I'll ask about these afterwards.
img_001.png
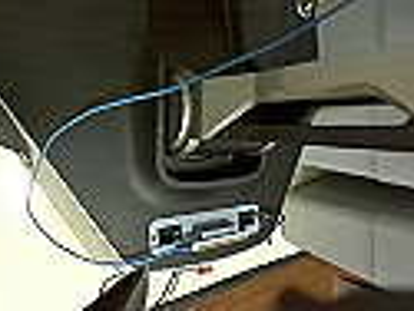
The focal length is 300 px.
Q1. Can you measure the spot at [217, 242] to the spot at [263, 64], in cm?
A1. 34.9 centimeters

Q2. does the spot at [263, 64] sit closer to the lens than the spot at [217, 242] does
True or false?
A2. False

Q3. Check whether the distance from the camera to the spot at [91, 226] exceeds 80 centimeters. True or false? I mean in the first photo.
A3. False

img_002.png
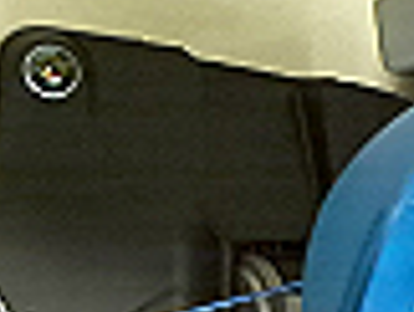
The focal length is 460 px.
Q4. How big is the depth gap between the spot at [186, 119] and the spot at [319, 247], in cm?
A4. 37.6 centimeters

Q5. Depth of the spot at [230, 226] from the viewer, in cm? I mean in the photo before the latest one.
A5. 52.4 centimeters

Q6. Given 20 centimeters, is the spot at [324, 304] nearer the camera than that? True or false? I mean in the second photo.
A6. True

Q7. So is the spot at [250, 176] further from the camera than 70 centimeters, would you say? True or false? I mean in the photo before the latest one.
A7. False

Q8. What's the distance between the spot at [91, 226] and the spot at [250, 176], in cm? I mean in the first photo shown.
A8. 26.9 centimeters

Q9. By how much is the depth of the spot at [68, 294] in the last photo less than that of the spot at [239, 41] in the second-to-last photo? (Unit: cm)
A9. 12.9 centimeters

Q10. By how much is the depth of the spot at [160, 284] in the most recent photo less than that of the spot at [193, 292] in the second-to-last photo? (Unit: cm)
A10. 51.5 centimeters

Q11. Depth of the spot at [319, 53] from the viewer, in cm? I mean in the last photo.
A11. 98.7 centimeters

